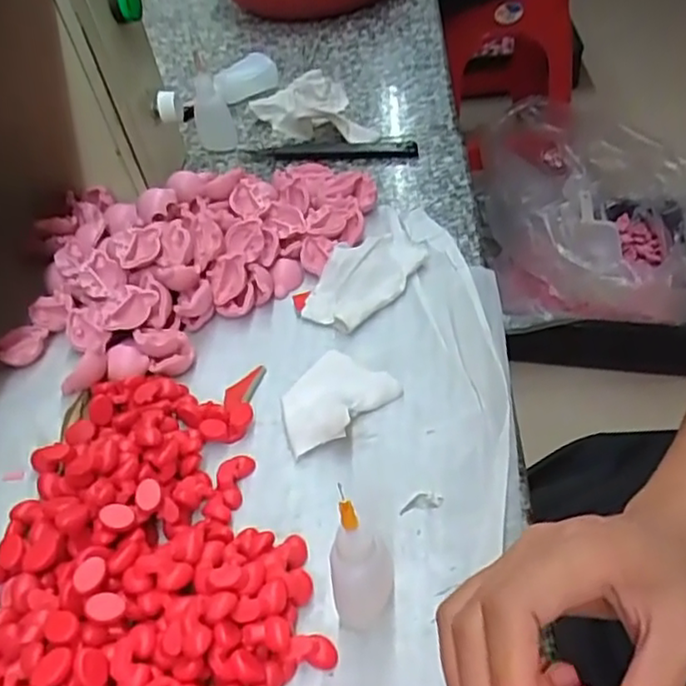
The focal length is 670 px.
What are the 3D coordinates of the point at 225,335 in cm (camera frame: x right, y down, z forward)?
(-7.9, -0.5, 45.3)

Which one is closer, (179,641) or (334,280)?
(179,641)

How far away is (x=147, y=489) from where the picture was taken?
0.333m

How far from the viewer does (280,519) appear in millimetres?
348

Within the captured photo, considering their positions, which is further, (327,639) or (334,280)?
(334,280)

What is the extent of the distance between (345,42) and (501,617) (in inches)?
28.71

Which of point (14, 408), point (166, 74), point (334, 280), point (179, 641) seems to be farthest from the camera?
point (166, 74)

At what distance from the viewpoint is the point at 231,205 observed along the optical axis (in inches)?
19.00

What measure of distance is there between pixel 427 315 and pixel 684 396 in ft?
3.379

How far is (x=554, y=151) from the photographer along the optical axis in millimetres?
1592

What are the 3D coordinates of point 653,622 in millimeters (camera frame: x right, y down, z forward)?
(99, 89, 206)

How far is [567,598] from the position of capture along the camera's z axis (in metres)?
0.197

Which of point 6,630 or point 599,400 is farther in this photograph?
point 599,400

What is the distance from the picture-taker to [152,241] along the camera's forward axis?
448mm

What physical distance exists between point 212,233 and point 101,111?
5.37 inches

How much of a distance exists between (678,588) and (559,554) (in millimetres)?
45

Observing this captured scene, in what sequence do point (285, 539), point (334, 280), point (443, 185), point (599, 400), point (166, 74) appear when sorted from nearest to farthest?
point (285, 539), point (334, 280), point (443, 185), point (166, 74), point (599, 400)

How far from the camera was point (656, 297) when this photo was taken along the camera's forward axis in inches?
50.62

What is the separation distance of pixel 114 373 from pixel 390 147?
0.312 metres

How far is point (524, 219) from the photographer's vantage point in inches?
54.36

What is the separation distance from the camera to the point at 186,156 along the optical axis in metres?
0.619

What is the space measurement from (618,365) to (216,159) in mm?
967

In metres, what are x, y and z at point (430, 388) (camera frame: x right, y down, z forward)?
(0.052, 0.027, 0.394)
